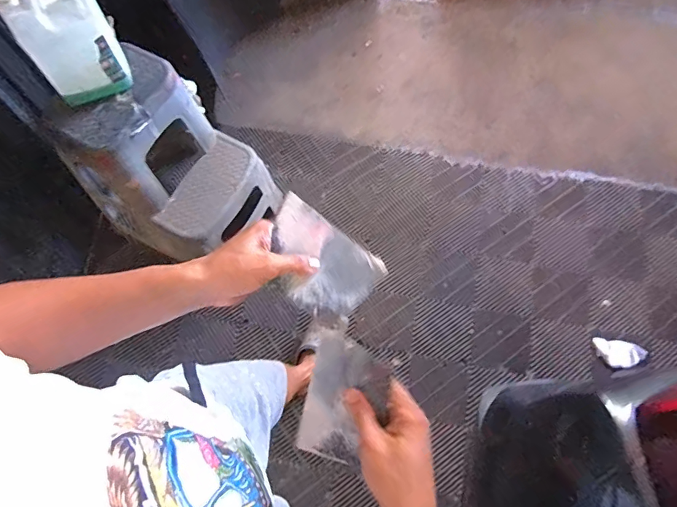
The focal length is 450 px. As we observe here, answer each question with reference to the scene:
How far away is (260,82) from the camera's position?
1938 millimetres

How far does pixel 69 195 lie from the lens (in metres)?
1.30

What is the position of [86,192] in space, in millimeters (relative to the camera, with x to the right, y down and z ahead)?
(-760, -185, 1329)

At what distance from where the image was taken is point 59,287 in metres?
0.42

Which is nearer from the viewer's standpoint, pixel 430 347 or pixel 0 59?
pixel 0 59

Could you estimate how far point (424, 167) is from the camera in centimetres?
181.0

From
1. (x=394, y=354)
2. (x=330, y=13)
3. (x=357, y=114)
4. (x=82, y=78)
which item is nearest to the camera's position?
(x=82, y=78)

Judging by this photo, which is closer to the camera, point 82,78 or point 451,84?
point 82,78

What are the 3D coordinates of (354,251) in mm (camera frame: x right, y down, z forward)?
(18, -2, 525)

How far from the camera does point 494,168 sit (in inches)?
71.14

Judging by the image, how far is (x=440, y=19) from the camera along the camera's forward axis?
2.09 meters

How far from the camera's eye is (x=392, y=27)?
2.04 metres

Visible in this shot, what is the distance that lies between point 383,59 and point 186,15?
0.91 metres

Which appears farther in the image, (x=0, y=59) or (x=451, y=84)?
(x=451, y=84)

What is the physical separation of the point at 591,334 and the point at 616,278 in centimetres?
24.4

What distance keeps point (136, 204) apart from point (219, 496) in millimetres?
1076

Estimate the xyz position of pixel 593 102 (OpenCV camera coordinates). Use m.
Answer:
(1.085, -0.645, 1.930)

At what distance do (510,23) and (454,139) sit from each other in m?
0.56

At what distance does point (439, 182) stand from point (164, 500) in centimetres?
162.8

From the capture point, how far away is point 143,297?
16.98 inches

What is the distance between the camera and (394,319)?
1.58 metres

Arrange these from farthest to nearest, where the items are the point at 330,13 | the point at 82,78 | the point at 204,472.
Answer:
the point at 330,13 > the point at 82,78 > the point at 204,472

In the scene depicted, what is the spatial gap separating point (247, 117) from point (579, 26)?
5.047 ft
